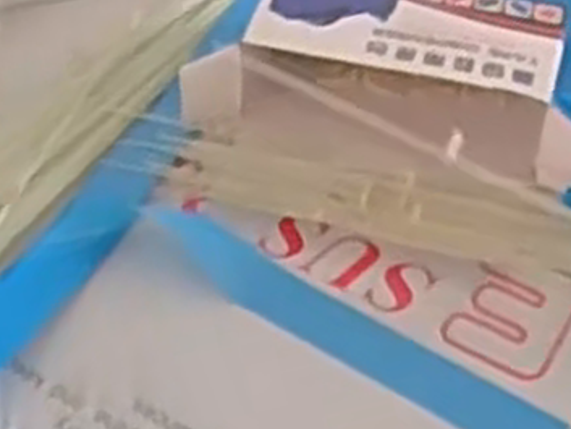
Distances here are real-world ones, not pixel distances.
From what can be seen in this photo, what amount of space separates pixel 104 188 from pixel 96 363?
135 millimetres

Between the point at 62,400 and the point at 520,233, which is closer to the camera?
the point at 62,400

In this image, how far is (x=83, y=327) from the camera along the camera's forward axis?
798mm

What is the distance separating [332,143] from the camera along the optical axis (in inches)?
34.98

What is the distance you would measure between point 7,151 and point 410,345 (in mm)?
304

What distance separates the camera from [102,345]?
792 millimetres

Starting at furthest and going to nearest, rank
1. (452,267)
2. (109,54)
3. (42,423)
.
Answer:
1. (109,54)
2. (452,267)
3. (42,423)

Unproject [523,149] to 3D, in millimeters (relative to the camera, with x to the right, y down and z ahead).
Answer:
(163, -45, 895)

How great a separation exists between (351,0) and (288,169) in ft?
0.408

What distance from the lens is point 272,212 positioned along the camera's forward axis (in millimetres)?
870

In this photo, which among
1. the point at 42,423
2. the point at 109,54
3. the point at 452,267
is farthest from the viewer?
the point at 109,54

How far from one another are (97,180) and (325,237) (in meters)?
0.159

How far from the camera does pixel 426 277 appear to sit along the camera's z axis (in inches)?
33.07

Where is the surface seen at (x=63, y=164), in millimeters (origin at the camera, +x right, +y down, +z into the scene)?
(-151, -34, 872)

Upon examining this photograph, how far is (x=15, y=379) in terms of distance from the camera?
30.32 inches

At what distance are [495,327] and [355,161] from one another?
5.78 inches

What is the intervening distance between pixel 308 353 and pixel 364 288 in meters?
0.062

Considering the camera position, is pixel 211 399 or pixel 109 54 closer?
pixel 211 399

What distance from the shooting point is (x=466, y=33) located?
2.856 ft

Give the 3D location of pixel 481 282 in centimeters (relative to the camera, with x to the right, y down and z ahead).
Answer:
(12.4, 4.3, 83.2)

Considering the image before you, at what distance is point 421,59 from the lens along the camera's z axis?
0.858 m

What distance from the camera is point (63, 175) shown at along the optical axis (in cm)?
86.6

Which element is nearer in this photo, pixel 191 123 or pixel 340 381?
pixel 340 381
